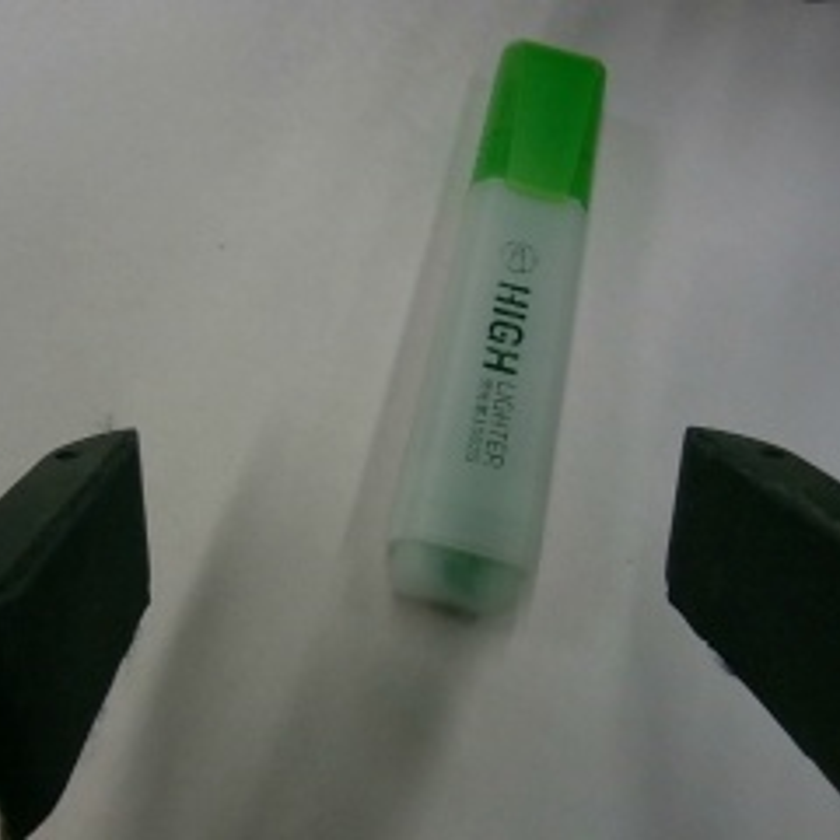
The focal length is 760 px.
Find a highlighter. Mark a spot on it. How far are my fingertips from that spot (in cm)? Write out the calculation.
Where the fingertips would meet: at (414, 471), depth ≈ 11.4 cm
Highlighter: at (481, 449), depth ≈ 12.9 cm
Forward = object depth - fingertip depth = 12.9 - 11.4 = 1.5 cm
Right of the fingertips ≈ 1.3 cm
Down from the fingertips ≈ -0.3 cm
Distance = √(forward² + right² + down²) = √(1.5² + 1.3² + (-0.3)²) = 2.0 cm
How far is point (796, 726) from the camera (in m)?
0.078
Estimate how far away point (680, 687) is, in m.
0.132
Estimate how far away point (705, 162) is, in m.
0.175
